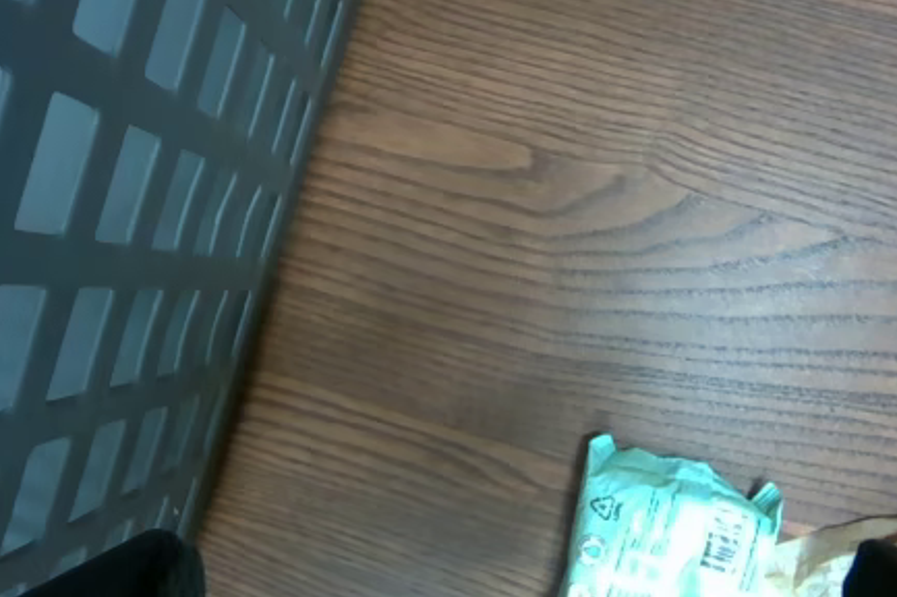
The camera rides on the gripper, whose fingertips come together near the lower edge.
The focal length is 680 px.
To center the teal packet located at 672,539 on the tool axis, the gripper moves 2 inches right and 4 inches down.
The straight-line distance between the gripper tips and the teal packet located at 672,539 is 7 inches.
